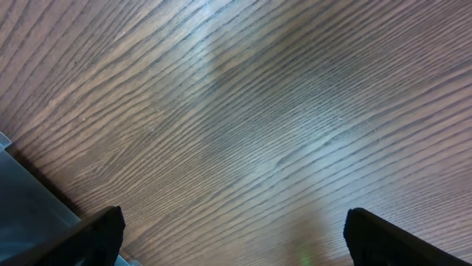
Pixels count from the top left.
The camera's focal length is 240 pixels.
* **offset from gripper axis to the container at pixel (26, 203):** 8.9 in left / 4.1 in down.
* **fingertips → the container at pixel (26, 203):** 11.0 in.
